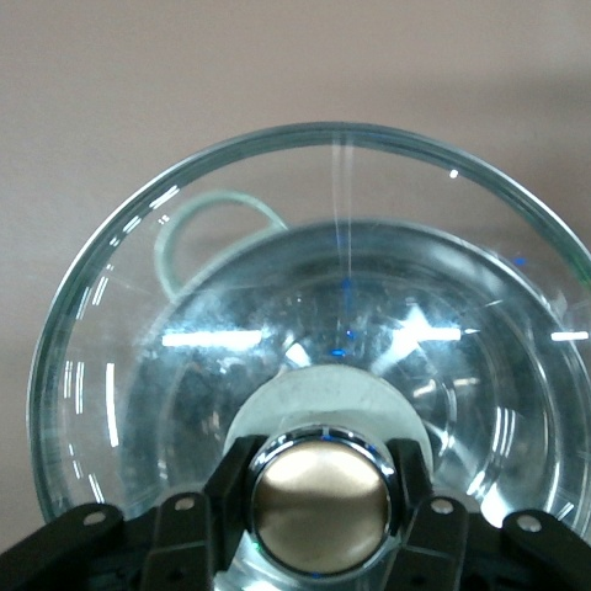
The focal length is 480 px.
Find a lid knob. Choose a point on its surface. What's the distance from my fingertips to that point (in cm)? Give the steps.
Where the fingertips would meet: pixel (326, 481), depth ≈ 16.4 cm
Lid knob: pixel (320, 502), depth ≈ 12.9 cm
Ahead = object depth − fingertip depth = 12.9 − 16.4 = -3.5 cm
Right of the fingertips ≈ 0.1 cm
Down from the fingertips ≈ -0.8 cm
Straight-line distance = √(ahead² + right² + down²) = √((-3.5)² + 0.1² + (-0.8)²) = 3.6 cm
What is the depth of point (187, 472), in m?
0.196
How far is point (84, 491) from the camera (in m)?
0.196
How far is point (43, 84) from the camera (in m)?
0.360
